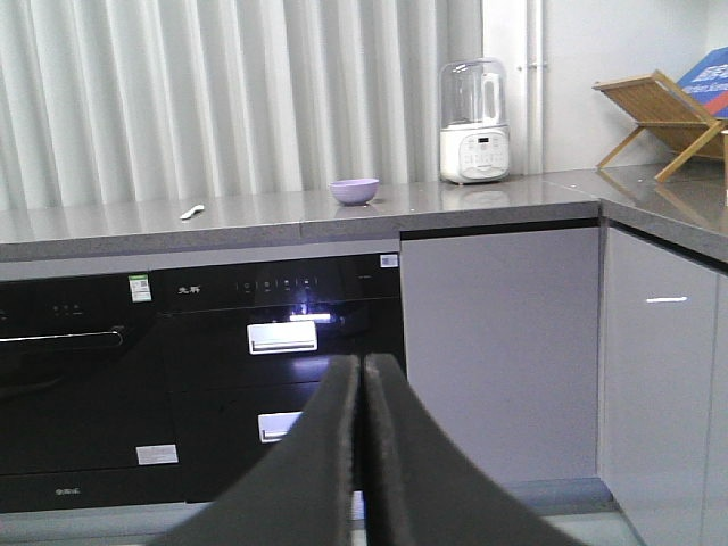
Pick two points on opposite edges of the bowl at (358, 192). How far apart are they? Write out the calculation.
Real span ~ 11.5 cm
Edges: (331, 192), (375, 192)
Apparent span = 375 - 331 = 44 px
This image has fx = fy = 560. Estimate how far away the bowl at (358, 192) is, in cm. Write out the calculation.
Distance from the camera = focal length * real span / apparent span = 560 * 11.5 / 44 = 146.4 cm
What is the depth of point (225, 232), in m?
1.295
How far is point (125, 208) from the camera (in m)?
1.739
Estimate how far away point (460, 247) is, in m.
1.311
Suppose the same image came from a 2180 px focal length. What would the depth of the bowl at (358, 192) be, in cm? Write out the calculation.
Distance from the camera = focal length * real span / apparent span = 2180 * 11.5 / 44 = 569.8 cm
